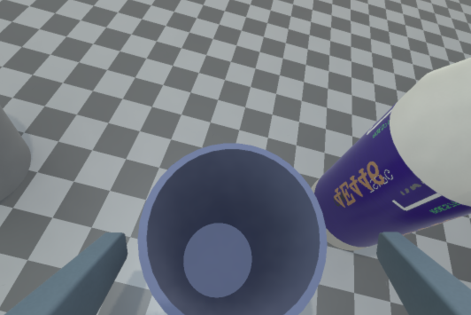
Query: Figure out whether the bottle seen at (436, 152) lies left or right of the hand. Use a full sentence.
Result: For alignment with the bottle seen at (436, 152), the direction of travel is right.
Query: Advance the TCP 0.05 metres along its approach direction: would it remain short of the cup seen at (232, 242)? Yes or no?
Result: yes
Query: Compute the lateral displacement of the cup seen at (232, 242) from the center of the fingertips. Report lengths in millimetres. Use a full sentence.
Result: The TCP must translate sideways to align with the cup seen at (232, 242), by 12 millimetres to the left.
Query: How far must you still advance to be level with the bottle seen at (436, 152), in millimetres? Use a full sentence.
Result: Depth-wise, along the approach, the bottle seen at (436, 152) lies in front of the fingers by 13 millimetres.
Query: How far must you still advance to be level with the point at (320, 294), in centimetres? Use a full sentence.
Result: The gripper's remaining advance to be level with the point at (320, 294) is 6.4 centimetres.
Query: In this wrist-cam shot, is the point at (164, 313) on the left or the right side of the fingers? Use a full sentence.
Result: Compared with the jaws, the point at (164, 313) is off to the left.
